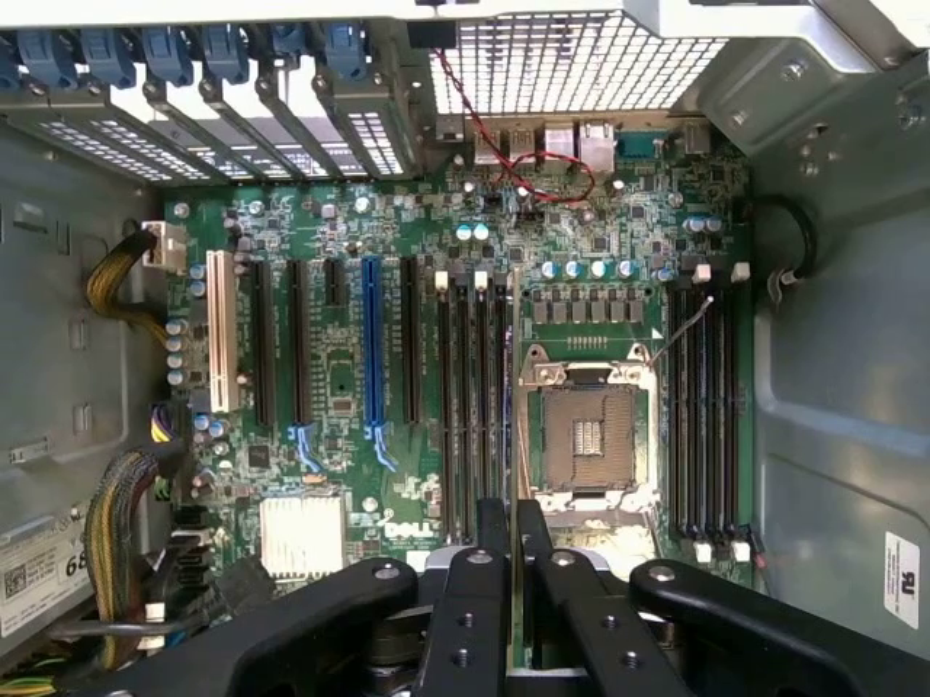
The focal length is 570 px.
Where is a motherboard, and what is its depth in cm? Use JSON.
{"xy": [398, 352], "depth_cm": 31.5}
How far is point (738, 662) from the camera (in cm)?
9.1
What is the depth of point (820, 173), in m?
0.247
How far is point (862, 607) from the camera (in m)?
0.227
